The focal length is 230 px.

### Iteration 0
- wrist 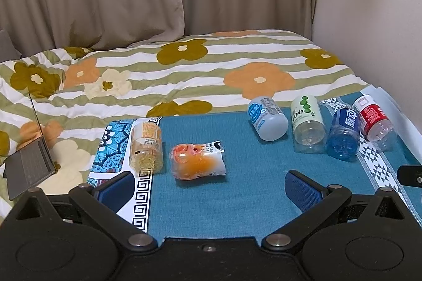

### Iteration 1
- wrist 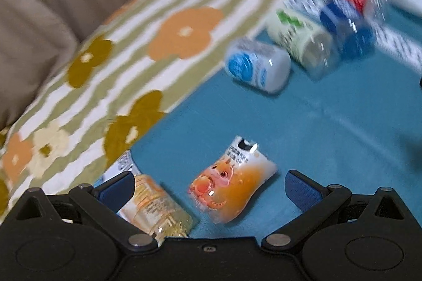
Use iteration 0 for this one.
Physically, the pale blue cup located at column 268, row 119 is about 4 inches in length.
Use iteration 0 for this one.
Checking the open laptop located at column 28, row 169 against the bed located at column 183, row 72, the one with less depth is the open laptop.
